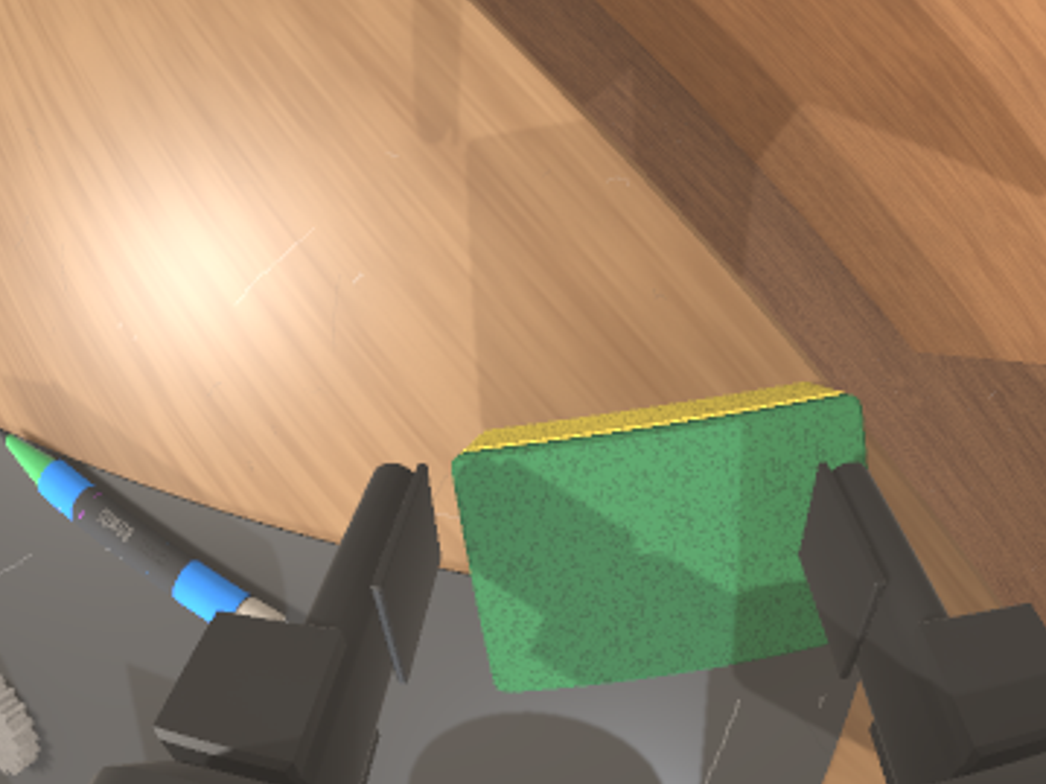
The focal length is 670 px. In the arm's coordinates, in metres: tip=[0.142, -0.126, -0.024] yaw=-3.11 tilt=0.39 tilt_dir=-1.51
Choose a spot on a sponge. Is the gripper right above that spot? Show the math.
Sponge: at (648, 534)
Going straight down, the gripper lands at: (621, 500)
Gap right in the picture ≈ 0.006 m
Gap up in the picture ≈ -0.007 m
Picture right, in the arm's axes = (cos(yaw), sin(yaw)) = (cos(-3.11), sin(-3.11)) = (-1.000, -0.032)
Picture up, in the arm's axes = (-sin(yaw), cos(yaw)) = (0.032, -1.000)
Move = gap right × picture right + gap up × picture up = 0.006 × (-1.000, -0.032) + (-0.007) × (0.032, -1.000) = (-0.006, 0.007) m
New position = tip + move = (0.142, -0.126) + (-0.006, 0.007) = (0.136, -0.119) m
Length of the move = √((-0.006)² + 0.007²) = 0.009 m
Lined up (within 0.02 m)? 0.009 < 0.02, so yes
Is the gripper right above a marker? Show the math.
Marker: at (135, 537)
Going straight down, the gripper lands at: (621, 500)
Gap right in the picture ≈ -0.141 m
Gap up in the picture ≈ -0.029 m
Picture right, in the arm's axes = (cos(yaw), sin(yaw)) = (cos(-3.11), sin(-3.11)) = (-1.000, -0.032)
Picture up, in the arm's axes = (-sin(yaw), cos(yaw)) = (0.032, -1.000)
Move = gap right × picture right + gap up × picture up = -0.141 × (-1.000, -0.032) + (-0.029) × (0.032, -1.000) = (0.140, 0.034) m
New position = tip + move = (0.142, -0.126) + (0.140, 0.034) = (0.282, -0.092) m
Length of the move = √(0.140² + 0.034²) = 0.144 m
Lined up (within 0.02 m)? 0.144 ≥ 0.02, so no
